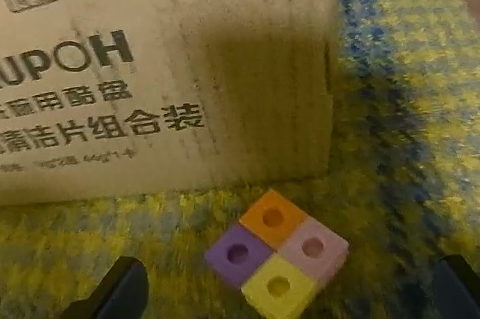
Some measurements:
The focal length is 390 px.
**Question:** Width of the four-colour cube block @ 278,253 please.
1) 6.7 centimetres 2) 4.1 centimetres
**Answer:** 2

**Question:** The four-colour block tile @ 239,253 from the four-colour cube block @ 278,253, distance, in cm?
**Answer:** 1.5 centimetres

